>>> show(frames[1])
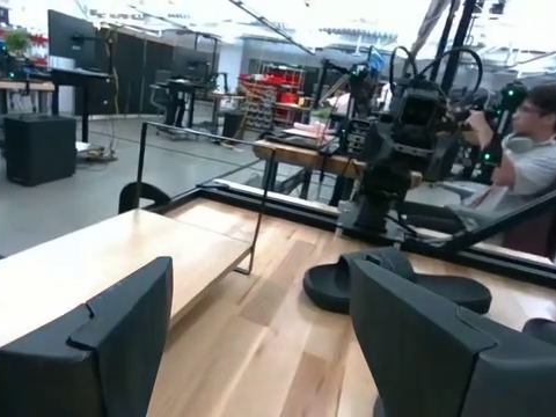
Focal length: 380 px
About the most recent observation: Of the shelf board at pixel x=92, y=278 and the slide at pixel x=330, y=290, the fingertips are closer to the shelf board.
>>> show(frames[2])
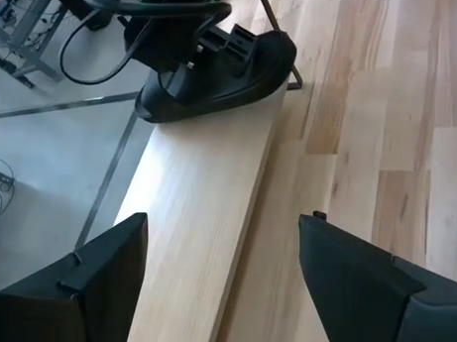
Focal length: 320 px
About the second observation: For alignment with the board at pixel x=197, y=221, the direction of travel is left.
